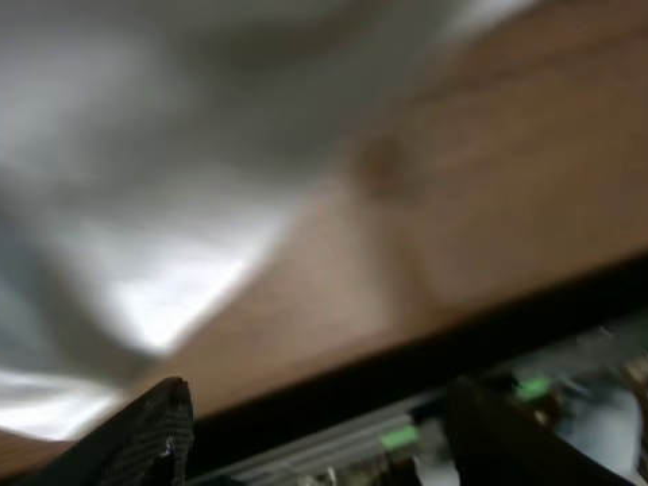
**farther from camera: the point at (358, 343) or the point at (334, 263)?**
the point at (358, 343)

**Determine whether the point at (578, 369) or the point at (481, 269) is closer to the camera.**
the point at (481, 269)

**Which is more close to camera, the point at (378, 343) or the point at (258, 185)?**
the point at (258, 185)

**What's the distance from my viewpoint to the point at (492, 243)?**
about 135mm

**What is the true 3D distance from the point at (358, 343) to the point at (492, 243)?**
about 60mm

